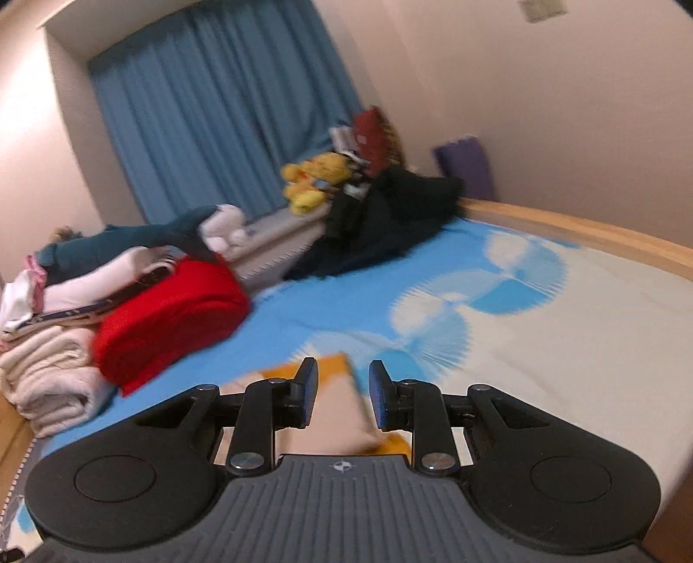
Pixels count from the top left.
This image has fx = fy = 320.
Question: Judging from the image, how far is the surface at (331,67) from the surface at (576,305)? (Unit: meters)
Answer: 2.19 m or so.

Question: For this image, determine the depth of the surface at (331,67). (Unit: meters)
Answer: It's roughly 1.90 m from the lens.

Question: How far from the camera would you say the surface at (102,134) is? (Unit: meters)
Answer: I'd estimate 1.45 m.

